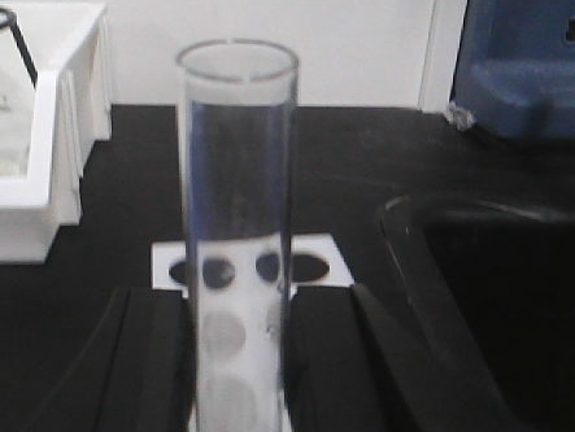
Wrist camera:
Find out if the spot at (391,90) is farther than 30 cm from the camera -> Yes
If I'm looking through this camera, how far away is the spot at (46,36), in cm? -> Estimated at 51 cm.
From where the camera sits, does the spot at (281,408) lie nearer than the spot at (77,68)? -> Yes
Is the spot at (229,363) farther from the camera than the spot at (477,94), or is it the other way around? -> It would be the spot at (477,94).
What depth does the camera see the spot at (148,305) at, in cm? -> 10 cm or so.
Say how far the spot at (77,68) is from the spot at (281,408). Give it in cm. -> Best guess: 36 cm.
